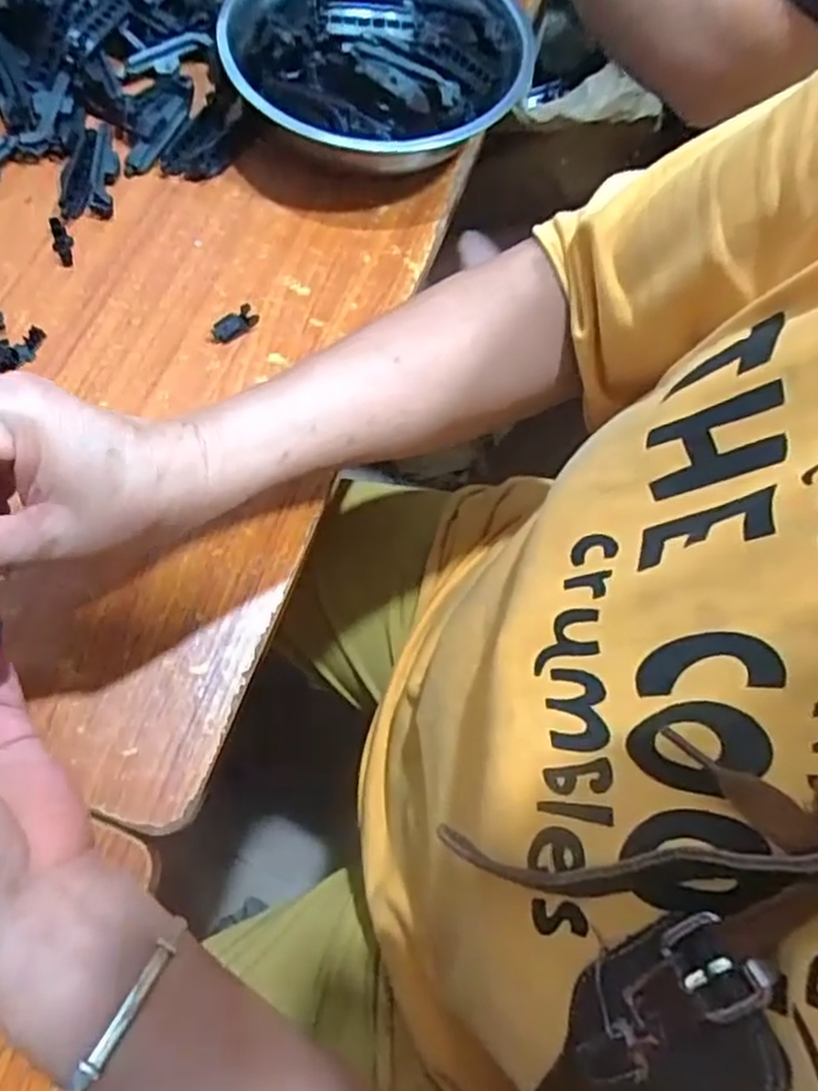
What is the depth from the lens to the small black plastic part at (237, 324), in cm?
44.6
